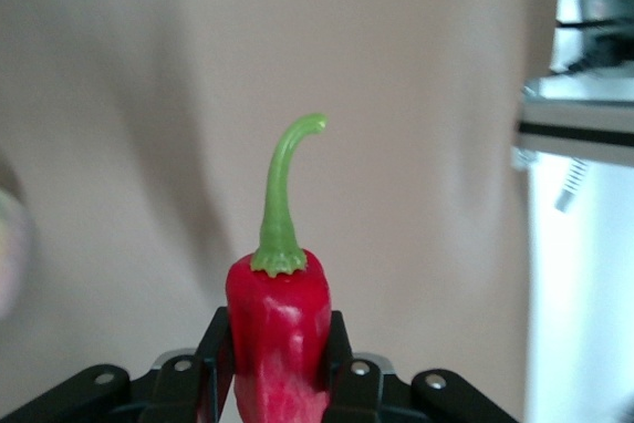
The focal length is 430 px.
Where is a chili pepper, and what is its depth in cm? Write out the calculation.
Pixel: (277, 289)
Opposite edges: (225, 283), (325, 281)
Apparent span = √((325 - 225)² + (283 - 281)²) = 100 px
Physical span ≈ 3.2 cm
Distance from the camera = focal length · physical span / apparent span = 430 · 3.2 / 100 = 13.8 cm
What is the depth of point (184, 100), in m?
0.251
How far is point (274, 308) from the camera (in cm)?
12.6
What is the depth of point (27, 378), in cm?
24.2
